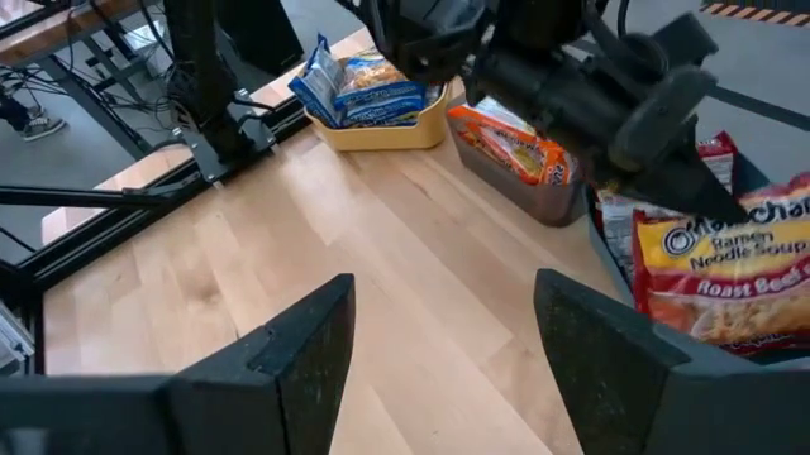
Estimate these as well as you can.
sideways offset of the packet at x=722, y=286 from fingertips (inches; count right as positive) ... 9
distance from camera to the packet at x=722, y=286 (inches) ... 11
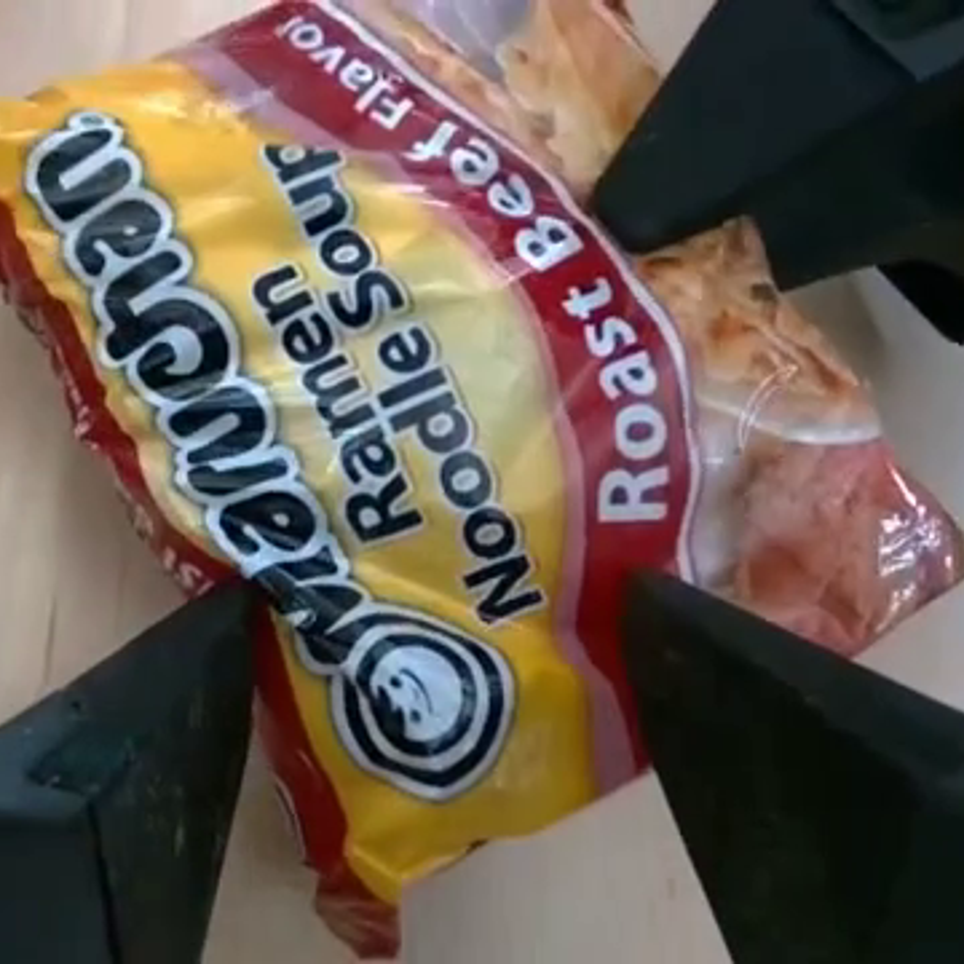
distance from camera to the packet at x=432, y=413 (inches) ... 4
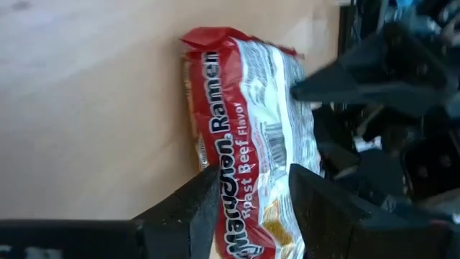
distance from camera to the red-silver Maruchan packet (inches) ... 4
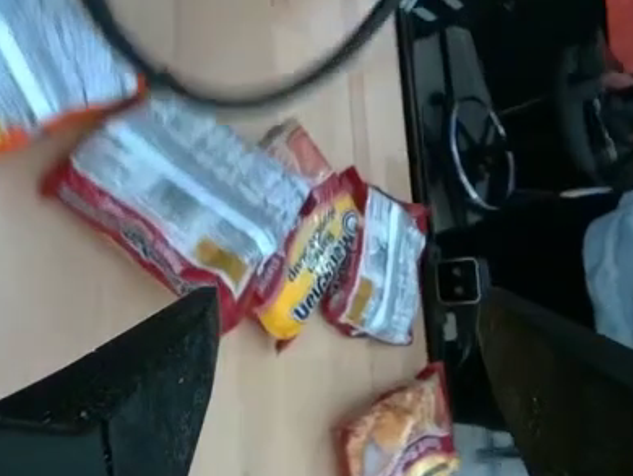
distance from camera to the red-silver Maruchan packet at x=184, y=192 (inches) ... 12
